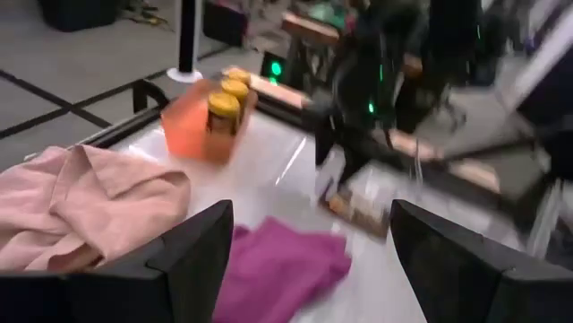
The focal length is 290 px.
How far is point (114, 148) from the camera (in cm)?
47.3
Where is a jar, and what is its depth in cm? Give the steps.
Position in the image: (224, 104)
Opposite edges: (219, 133), (225, 93)
Span in pixels = sqrt((225 - 219)^2 + (133 - 93)^2) = 40 px
True span ≈ 6.5 cm
Depth = focal length * true span / span in pixels = 290 * 6.5 / 40 = 47.1 cm
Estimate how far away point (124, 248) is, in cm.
29.6
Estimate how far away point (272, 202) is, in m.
0.468
